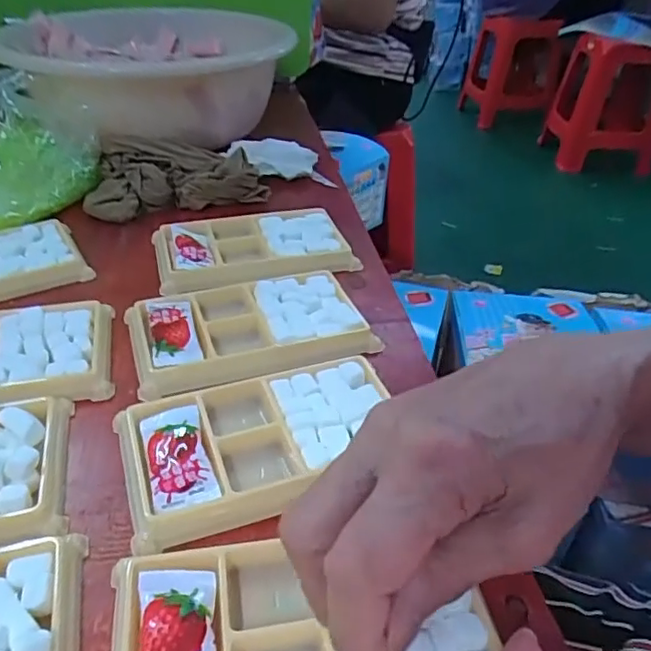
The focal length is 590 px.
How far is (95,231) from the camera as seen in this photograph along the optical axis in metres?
0.441

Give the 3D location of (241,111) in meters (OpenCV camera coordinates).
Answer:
(-0.080, -0.205, 0.559)

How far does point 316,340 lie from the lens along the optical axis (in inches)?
13.13

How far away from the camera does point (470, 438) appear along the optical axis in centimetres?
17.2

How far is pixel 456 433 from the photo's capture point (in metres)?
0.173

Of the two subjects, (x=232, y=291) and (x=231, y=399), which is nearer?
(x=231, y=399)

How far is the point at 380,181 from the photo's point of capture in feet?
3.314

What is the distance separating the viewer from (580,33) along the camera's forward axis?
7.539ft

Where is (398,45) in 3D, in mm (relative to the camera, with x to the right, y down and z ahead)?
(145, -557, 1173)

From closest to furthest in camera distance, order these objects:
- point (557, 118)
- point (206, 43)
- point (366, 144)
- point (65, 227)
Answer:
point (65, 227)
point (206, 43)
point (366, 144)
point (557, 118)

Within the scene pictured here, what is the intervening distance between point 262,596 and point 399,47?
1.169m

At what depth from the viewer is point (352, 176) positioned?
0.964 m

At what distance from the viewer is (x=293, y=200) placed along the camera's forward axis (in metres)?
0.503

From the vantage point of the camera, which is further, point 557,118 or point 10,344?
point 557,118

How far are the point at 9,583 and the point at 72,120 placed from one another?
393 mm

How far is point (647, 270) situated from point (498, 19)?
119.5cm

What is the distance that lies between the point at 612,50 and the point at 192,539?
2.434 m

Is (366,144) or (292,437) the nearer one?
(292,437)

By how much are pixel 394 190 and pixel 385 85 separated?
23.4 centimetres

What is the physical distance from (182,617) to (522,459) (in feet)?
0.419

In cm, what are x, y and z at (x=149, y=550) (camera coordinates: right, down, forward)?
(-7.0, 9.0, 23.4)

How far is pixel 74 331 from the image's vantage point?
1.086 ft

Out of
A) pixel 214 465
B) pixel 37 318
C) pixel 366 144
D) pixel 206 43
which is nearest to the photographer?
pixel 214 465
